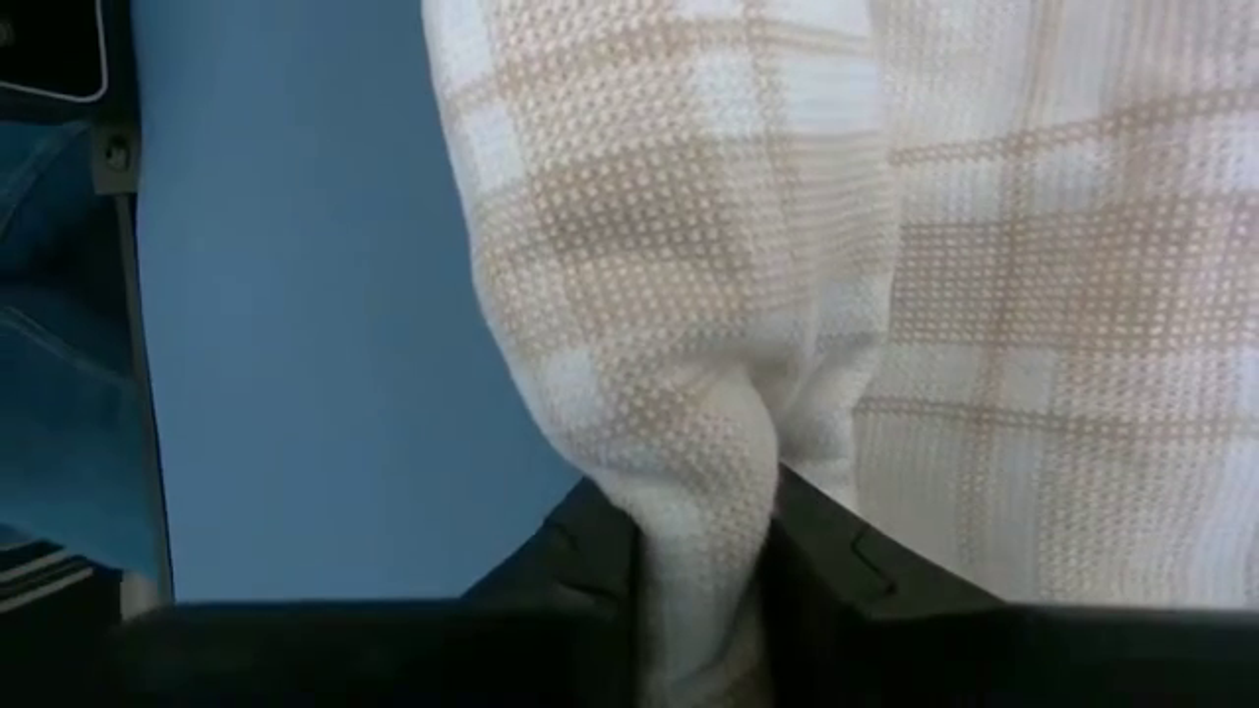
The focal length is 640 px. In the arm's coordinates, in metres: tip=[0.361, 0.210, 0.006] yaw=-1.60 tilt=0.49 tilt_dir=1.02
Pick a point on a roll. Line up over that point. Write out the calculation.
Roll: at (693, 443)
Where the gripper would land: (714, 450)
Offset right in the image ~ 0.012 m (measured parallel to the ground, though from here the point appears left of the landing spot)
Offset up in the image ~ 0.012 m
Image right, in the arm's axes = (cos(yaw), sin(yaw)) = (cos(-1.60), sin(-1.60)) = (-0.029, -1.000)
Image up, in the arm's axes = (-sin(yaw), cos(yaw)) = (1.000, -0.029)
Move = offset right * image right + offset up * image up = 0.012 * (-0.029, -1.000) + 0.012 * (1.000, -0.029) = (0.012, -0.012) m
Goal = tip + move = (0.361, 0.210) + (0.012, -0.012) = (0.373, 0.198) m
Length of the move = sqrt(0.012**2 + (-0.012)**2) = 0.017 m
Lined up already (within 0.02 m)? 0.017 < 0.02, so yes
